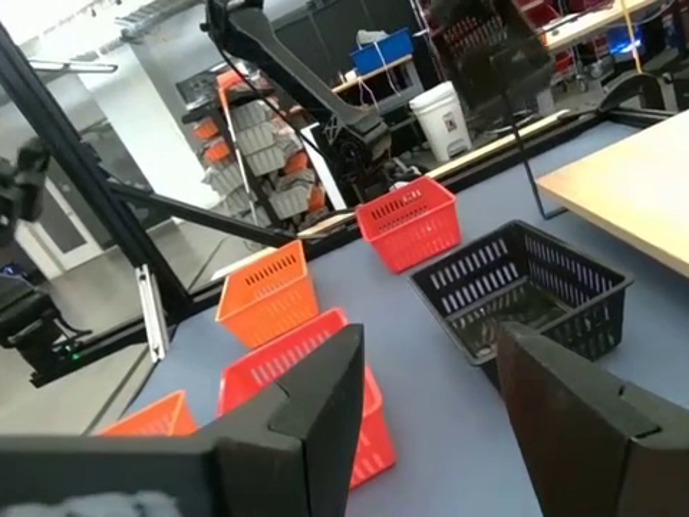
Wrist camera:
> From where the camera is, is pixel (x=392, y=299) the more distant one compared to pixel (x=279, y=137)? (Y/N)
N
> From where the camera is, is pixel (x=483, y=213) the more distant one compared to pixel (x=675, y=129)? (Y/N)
Y
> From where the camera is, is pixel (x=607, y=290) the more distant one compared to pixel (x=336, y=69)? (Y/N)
N
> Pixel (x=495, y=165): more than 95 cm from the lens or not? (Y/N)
N
